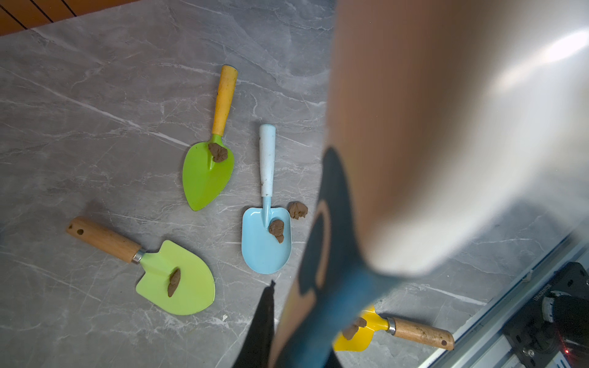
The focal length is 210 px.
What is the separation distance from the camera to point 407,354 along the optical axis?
0.30 metres

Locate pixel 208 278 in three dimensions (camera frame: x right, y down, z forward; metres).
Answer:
(-0.107, 0.123, 0.277)

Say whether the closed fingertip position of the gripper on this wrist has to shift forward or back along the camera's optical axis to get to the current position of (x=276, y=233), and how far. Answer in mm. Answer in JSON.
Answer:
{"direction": "forward", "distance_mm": 204}

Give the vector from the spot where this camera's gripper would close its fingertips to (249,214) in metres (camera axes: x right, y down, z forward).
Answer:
(-0.057, -0.004, 0.208)

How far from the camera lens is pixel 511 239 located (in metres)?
0.37

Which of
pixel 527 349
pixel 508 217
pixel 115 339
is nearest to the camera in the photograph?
pixel 115 339

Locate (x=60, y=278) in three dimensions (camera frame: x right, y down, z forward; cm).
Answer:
(-29.0, 11.7, 26.2)

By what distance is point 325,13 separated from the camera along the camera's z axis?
16.27 inches

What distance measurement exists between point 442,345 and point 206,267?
0.34 m

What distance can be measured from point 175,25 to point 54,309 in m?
0.43

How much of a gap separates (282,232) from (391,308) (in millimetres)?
199

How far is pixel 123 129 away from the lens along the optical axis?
1.021ft

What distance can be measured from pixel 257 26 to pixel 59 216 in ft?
1.36

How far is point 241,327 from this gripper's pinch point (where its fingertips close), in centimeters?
23.7

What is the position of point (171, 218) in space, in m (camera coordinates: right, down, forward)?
(-0.166, 0.050, 0.295)

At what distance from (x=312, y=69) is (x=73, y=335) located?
49.9cm

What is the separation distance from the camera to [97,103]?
314 mm

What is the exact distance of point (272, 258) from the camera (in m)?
0.29

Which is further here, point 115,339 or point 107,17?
point 107,17

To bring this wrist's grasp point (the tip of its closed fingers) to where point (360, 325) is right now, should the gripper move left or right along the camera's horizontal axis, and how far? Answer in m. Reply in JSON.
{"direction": "right", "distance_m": 0.101}

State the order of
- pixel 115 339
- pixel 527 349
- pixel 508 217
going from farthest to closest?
1. pixel 508 217
2. pixel 527 349
3. pixel 115 339

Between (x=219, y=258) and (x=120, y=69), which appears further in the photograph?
(x=120, y=69)

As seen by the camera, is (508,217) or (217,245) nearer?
(217,245)

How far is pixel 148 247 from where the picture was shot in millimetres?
284

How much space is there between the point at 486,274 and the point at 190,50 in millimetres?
619

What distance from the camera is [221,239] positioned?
29.9cm

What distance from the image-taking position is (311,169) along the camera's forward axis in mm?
340
